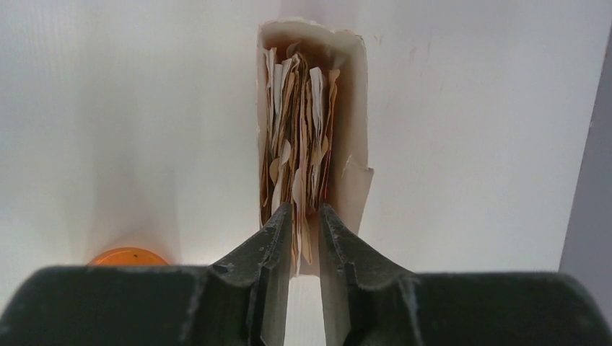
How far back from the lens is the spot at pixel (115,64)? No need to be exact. 26 centimeters
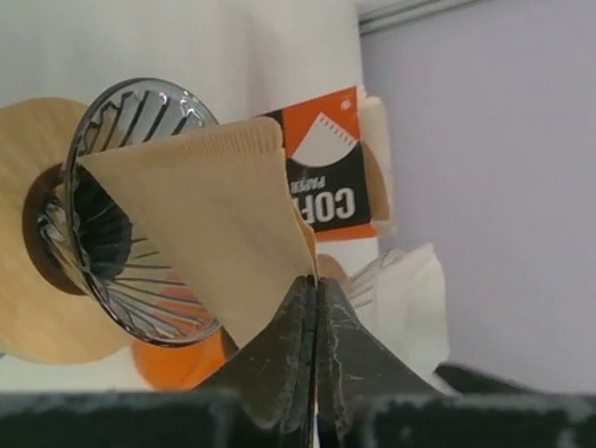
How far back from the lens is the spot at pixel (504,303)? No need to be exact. 84 centimeters
